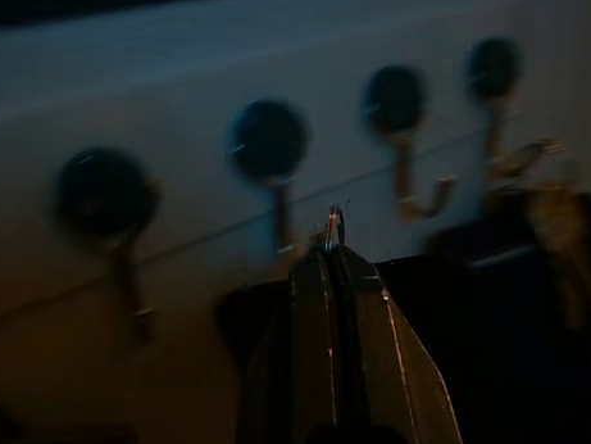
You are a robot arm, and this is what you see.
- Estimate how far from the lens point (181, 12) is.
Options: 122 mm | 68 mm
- 122 mm
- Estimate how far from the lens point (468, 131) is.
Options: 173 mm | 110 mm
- 173 mm
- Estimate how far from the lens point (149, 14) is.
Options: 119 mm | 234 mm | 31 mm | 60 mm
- 119 mm
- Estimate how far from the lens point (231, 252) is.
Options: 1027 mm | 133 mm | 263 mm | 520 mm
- 133 mm
